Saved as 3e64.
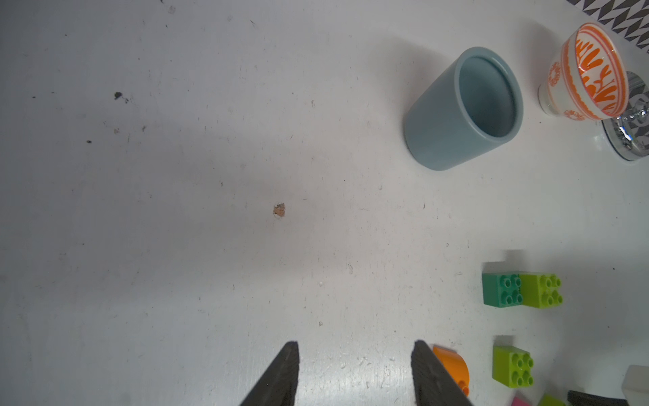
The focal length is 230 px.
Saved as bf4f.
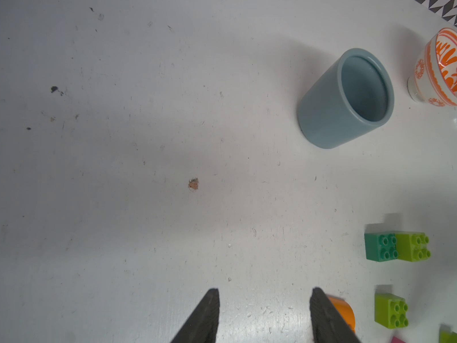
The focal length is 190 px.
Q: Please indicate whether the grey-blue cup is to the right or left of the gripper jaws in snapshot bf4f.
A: right
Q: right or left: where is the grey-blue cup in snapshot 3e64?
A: right
